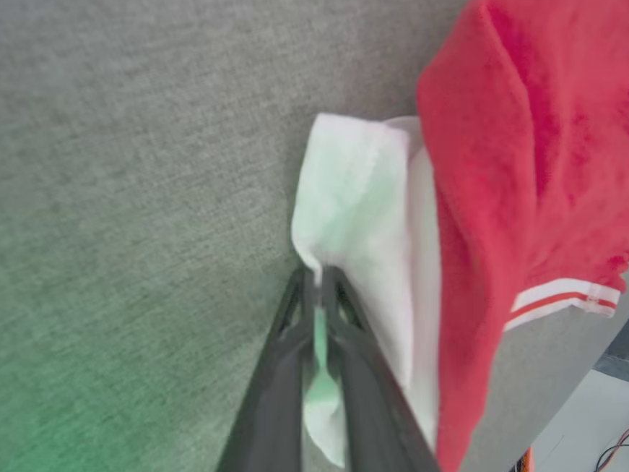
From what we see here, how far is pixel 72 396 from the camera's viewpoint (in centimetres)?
8.5

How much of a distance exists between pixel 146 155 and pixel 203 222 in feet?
0.07

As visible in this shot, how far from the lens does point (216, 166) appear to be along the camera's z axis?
9.2 centimetres

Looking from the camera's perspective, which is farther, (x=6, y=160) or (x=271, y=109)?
(x=271, y=109)

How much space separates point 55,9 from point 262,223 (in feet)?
0.22

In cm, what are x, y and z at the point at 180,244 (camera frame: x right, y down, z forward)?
(-3.4, 0.2, 9.1)

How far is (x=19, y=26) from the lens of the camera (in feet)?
0.24

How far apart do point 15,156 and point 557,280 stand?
226mm

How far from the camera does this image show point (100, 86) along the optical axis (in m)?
0.08

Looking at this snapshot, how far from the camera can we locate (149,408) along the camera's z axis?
93mm

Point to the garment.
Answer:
(510, 189)

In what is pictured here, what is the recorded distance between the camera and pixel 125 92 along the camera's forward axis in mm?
82

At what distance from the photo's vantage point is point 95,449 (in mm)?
89

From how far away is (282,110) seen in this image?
0.322 ft

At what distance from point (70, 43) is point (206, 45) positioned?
0.03 metres

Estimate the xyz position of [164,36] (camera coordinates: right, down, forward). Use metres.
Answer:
(-0.037, -0.049, 0.084)

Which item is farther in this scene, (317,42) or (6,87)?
(317,42)
